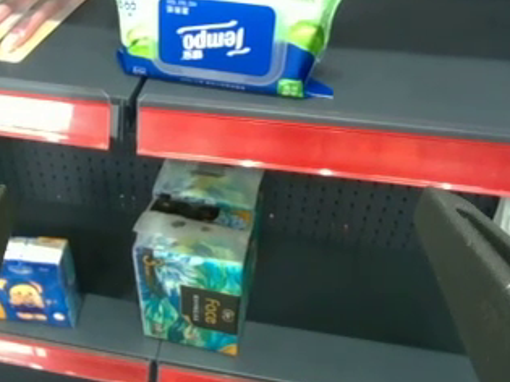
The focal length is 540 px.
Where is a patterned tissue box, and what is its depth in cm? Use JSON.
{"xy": [198, 256], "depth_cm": 60.3}
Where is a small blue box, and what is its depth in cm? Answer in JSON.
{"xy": [36, 282], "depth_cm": 68.0}
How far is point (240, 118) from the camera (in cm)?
42.9
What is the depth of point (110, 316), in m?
0.768
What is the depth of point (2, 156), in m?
0.890
